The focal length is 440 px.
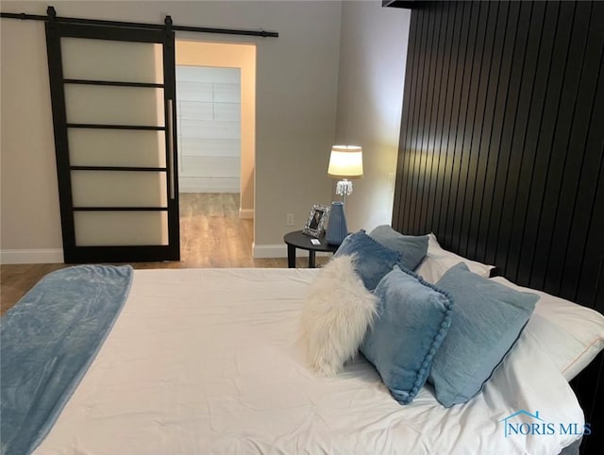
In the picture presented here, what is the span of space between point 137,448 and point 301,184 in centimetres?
358

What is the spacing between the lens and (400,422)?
124cm

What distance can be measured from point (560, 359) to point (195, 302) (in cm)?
140

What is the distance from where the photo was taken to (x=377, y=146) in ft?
10.7

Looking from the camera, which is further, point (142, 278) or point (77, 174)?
point (77, 174)

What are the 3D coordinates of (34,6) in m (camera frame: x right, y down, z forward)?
(-2.23, -1.85, 3.66)

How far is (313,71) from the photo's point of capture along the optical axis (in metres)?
4.25

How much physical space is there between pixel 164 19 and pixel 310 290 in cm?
316

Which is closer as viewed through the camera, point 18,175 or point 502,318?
point 502,318

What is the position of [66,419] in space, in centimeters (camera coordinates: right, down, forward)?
(-63, 51, 117)

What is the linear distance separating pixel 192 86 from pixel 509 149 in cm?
688

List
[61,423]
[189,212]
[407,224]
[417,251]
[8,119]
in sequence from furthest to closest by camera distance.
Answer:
[189,212] → [8,119] → [407,224] → [417,251] → [61,423]

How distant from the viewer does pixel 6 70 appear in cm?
375

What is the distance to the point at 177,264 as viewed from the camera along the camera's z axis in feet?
14.0

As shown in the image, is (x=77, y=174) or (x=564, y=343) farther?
(x=77, y=174)

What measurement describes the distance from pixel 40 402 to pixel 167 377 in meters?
0.35

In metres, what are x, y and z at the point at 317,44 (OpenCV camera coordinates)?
(0.15, -1.75, 4.20)

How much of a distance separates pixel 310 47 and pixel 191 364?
352 centimetres

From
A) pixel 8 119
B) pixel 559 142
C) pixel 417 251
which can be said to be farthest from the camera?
pixel 8 119

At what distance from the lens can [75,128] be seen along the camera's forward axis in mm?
3939

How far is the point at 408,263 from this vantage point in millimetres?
2047

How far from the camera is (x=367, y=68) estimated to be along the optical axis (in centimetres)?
350

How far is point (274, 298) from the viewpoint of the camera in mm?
2039
